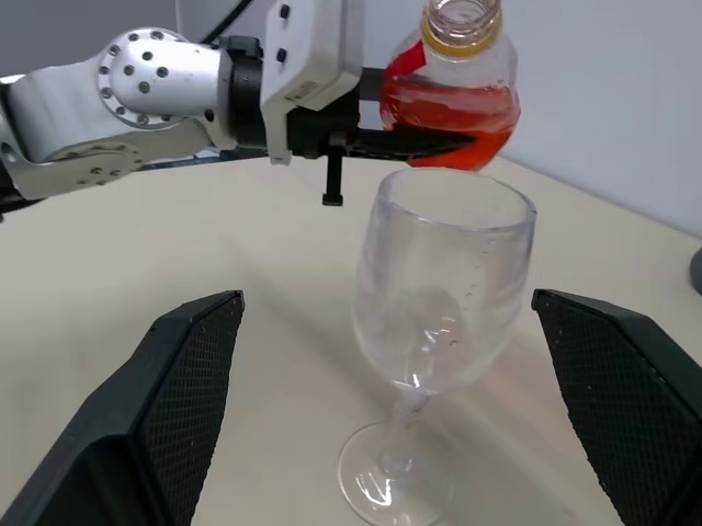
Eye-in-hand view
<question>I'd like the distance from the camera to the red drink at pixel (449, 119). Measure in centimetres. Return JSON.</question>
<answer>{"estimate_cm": 23.3}</answer>
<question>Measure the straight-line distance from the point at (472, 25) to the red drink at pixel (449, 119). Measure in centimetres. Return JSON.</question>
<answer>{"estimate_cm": 4.9}</answer>
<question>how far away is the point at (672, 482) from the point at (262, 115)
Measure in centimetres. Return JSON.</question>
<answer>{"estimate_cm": 23.0}</answer>
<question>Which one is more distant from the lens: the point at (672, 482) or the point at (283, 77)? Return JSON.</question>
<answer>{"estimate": "point at (283, 77)"}</answer>
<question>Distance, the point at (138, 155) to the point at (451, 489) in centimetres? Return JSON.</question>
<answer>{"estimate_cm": 26.5}</answer>
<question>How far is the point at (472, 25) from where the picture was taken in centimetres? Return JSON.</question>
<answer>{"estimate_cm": 19.5}</answer>
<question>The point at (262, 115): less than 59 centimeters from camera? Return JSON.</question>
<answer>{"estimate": true}</answer>
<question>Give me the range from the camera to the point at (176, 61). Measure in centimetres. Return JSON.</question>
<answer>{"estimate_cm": 23.1}</answer>
